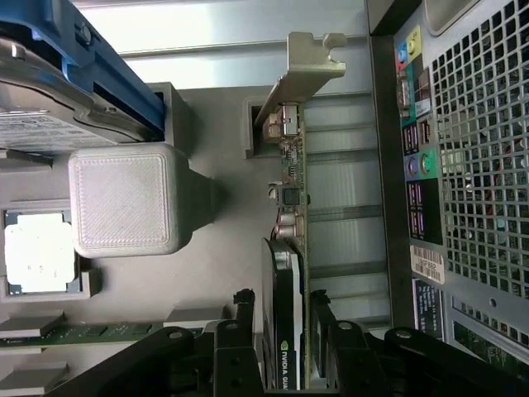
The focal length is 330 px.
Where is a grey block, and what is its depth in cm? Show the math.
Location: (128, 199)
Edges: (140, 143), (147, 255)
Size in pixels = sqrt((147 - 140)^2 + (255 - 143)^2) = 112 px
True size: about 2.9 cm
Distance = focal length * true size / size in pixels = 330 * 2.9 / 112 = 8.5 cm
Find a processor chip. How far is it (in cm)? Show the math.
Location: (36, 252)
Edges: (42, 213), (42, 292)
Size in pixels = 292 - 213 = 79 px
True size: about 5.0 cm
Distance = focal length * true size / size in pixels = 330 * 5.0 / 79 = 20.9 cm
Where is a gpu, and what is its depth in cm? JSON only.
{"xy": [292, 193], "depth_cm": 15.1}
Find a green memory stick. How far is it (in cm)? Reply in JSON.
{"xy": [74, 333], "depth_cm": 20.6}
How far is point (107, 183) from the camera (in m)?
0.08
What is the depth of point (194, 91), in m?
0.22
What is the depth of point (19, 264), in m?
0.20
